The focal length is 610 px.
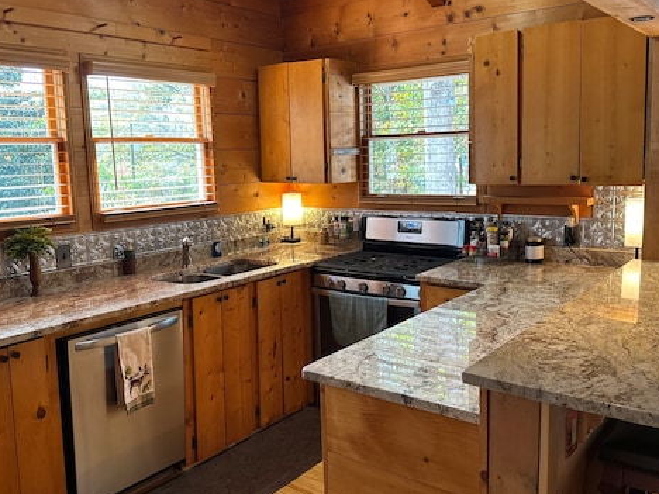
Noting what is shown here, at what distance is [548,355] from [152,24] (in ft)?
10.1

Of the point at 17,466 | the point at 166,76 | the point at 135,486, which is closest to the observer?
the point at 17,466

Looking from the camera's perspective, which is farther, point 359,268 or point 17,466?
point 359,268

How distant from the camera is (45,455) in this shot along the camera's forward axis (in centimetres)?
260

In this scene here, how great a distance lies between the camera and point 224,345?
3.38 m

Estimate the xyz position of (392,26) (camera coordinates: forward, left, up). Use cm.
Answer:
(408, -42, 149)

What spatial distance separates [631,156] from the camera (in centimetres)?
302

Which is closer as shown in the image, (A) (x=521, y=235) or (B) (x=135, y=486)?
(B) (x=135, y=486)

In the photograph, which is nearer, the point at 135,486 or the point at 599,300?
the point at 599,300

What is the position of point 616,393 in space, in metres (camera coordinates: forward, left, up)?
(1.39, -0.64, -0.33)

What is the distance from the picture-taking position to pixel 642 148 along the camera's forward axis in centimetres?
299

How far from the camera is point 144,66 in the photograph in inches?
141

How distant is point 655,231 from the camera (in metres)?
3.07

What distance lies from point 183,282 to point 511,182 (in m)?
1.99

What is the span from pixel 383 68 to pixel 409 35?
271 mm

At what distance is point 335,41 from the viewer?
4.34 m

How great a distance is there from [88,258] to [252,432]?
4.53 feet

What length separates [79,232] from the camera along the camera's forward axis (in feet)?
11.0

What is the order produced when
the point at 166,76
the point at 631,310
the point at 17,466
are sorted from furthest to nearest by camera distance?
the point at 166,76, the point at 17,466, the point at 631,310

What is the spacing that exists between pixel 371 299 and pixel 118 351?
1481 millimetres

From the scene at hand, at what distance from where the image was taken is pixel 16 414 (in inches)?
97.3

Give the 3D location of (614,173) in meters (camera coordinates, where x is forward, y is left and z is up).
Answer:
(3.08, -1.42, 0.37)

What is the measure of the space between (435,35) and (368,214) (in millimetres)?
1282
